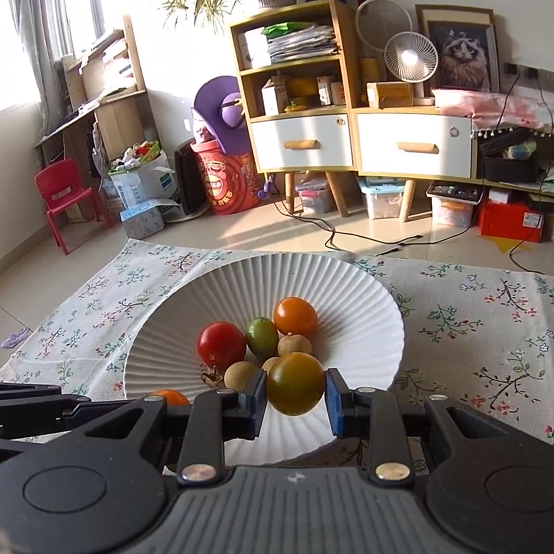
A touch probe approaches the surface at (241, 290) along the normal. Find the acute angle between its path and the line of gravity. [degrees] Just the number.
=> 27
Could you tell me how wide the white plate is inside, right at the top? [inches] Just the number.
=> 7.4
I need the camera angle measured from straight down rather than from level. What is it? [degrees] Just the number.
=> 56
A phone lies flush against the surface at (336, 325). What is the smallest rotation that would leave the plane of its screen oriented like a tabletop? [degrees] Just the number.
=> 24
